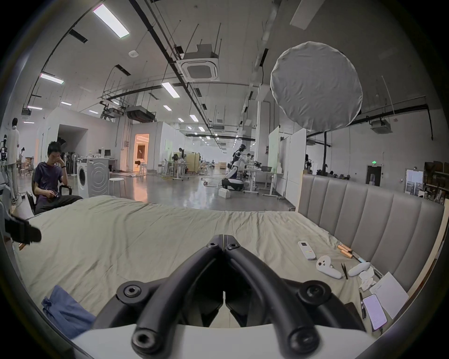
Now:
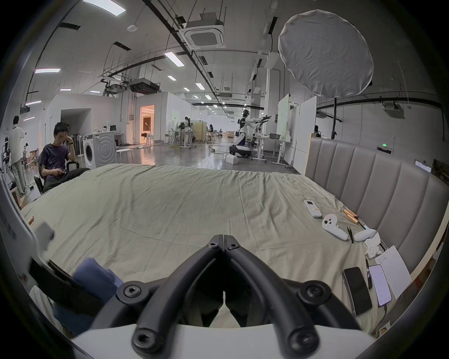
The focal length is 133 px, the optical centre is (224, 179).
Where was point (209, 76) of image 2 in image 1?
[202, 108]
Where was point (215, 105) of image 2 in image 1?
[207, 137]
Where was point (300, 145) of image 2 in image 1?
[292, 176]
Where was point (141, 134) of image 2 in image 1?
[134, 162]
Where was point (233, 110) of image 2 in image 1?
[225, 141]
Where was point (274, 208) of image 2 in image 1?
[269, 254]
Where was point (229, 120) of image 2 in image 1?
[221, 151]
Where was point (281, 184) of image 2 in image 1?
[275, 226]
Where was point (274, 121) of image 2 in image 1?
[265, 153]
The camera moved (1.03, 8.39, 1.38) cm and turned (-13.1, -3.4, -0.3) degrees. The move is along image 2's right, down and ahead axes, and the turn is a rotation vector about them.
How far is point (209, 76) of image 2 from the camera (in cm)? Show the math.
Same point in image 1: (202, 108)
Lens distortion: too large to triangulate
Depth ≈ 612.3 cm
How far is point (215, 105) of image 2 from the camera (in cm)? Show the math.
Same point in image 1: (207, 137)
Lens distortion: too large to triangulate
Depth ≈ 646.3 cm
